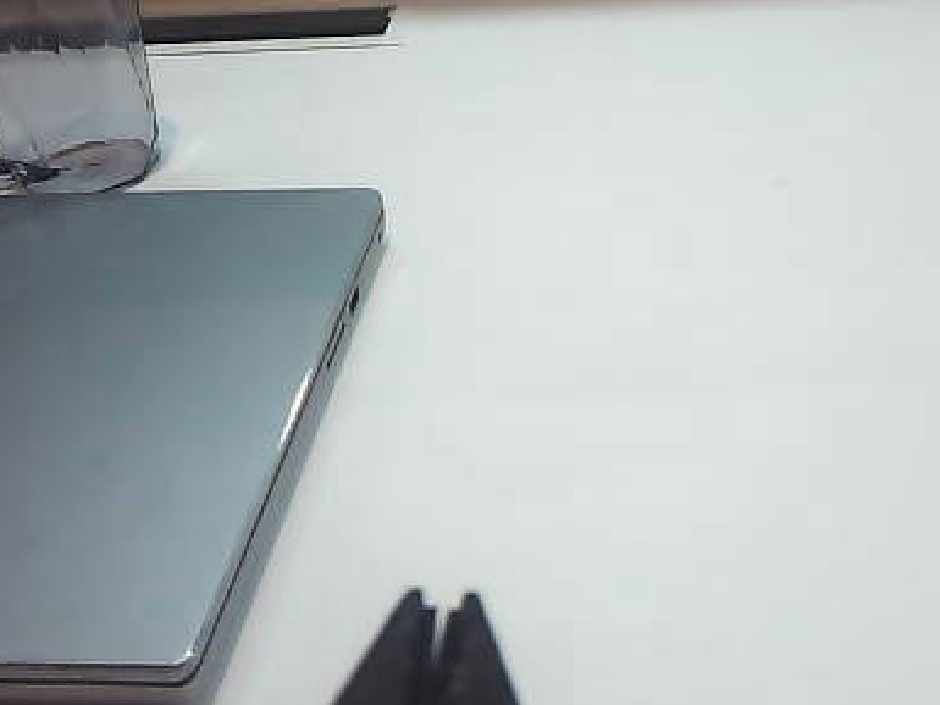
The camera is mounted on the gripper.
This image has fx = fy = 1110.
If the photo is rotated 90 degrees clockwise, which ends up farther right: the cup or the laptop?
The cup.
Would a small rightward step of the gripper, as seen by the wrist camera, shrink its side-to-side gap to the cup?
No.
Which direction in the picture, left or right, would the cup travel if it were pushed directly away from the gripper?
Left.
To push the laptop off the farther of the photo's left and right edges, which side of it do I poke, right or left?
Left.
